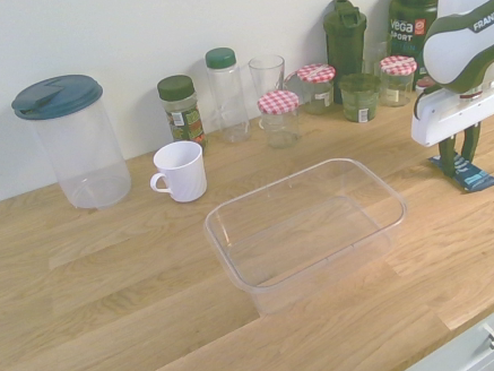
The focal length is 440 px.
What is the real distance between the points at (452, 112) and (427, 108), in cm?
5.8
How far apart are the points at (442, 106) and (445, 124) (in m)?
0.037
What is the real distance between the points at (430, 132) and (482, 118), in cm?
12.1
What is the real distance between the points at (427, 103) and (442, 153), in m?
0.125
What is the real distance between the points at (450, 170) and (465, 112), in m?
0.111
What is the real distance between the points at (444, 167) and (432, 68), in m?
0.272
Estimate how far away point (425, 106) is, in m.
0.682
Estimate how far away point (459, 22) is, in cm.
51.8
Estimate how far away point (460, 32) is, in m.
0.518
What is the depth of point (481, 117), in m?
0.750
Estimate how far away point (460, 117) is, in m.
0.722
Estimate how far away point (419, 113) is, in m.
0.689
